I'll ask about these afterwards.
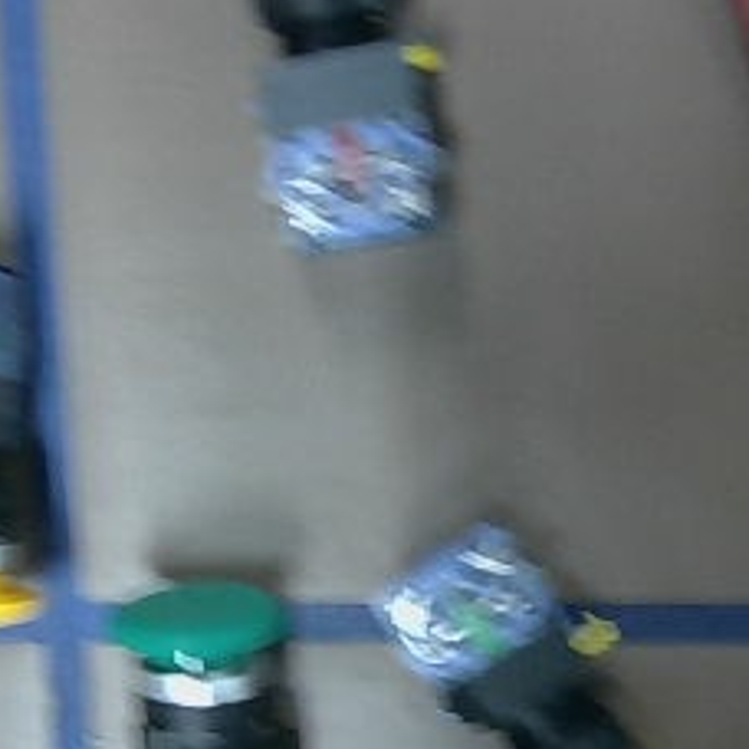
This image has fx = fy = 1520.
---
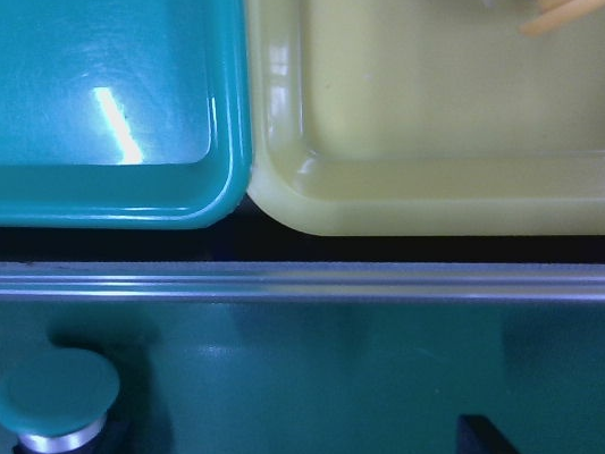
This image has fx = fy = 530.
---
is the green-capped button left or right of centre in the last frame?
Left
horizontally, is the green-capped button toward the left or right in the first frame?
Left
